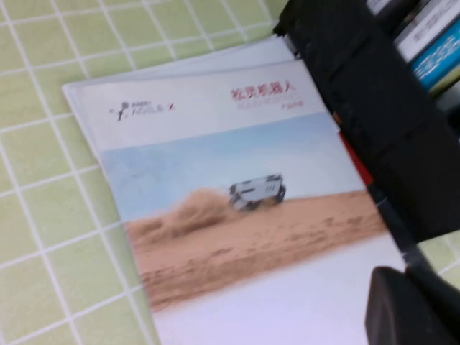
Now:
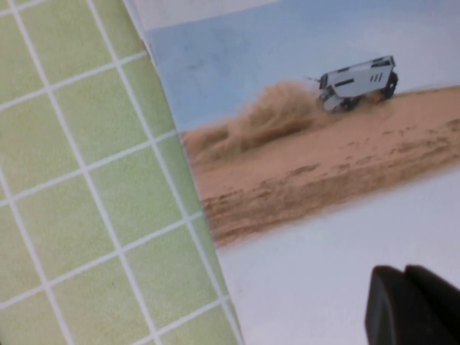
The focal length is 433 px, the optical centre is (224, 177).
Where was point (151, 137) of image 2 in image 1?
[100, 227]
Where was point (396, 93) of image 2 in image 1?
[285, 199]
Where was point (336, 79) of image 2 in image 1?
[241, 188]
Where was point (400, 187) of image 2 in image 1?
[293, 266]
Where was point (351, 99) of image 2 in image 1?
[253, 202]
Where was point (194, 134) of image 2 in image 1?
[135, 224]
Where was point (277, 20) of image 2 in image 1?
[198, 146]
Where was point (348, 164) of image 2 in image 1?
[254, 249]
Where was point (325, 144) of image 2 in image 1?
[236, 233]
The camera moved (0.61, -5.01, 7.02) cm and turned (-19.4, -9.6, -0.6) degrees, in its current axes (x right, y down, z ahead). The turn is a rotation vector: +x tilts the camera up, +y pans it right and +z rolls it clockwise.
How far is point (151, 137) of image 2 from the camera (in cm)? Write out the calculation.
In image 1: (100, 227)
Lens distortion: small
With the camera's turn undone = (100, 227) rotated by (19.4, 9.6, 0.6) degrees = (175, 78)
Shift in y = 78 - 137 = -59 px
Pixels from centre = 78 - 177 = -99 px
Depth = (focal length * move down - pixels from centre * move ahead) / shift = (433 * (-5.01) - (-99) * 7.02) / (-59) = (-2169.33 - (-694.98)) / (-59) = -1474.35 / (-59) = 25.0 cm
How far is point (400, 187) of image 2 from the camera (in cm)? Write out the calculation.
In image 1: (293, 266)
Lens distortion: small
With the camera's turn undone = (293, 266) rotated by (19.4, 9.6, 0.6) degrees = (369, 119)
Shift in y = 119 - 187 = -68 px
Pixels from centre = 119 - 177 = -58 px
Depth = (focal length * move down - pixels from centre * move ahead) / shift = (433 * (-5.01) - (-58) * 7.02) / (-68) = (-2169.33 - (-407.16)) / (-68) = -1762.17 / (-68) = 25.9 cm
